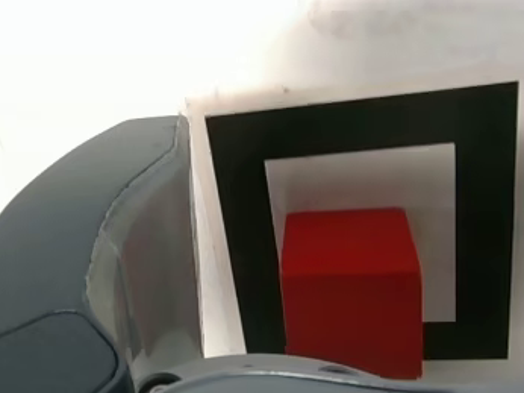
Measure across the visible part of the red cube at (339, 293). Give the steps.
Actual size ≈ 3.8 cm
Edges: (283, 293), (420, 293)
Apparent size = 420 − 283 = 137 px
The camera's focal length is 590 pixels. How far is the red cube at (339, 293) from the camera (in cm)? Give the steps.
Depth = focal length × actual size / apparent size = 590 × 3.8 / 137 = 16.4 cm
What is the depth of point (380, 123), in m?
0.191
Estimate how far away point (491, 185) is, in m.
0.193
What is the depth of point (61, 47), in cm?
20.3
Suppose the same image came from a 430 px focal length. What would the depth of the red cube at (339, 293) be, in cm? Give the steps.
Depth = focal length × actual size / apparent size = 430 × 3.8 / 137 = 11.9 cm
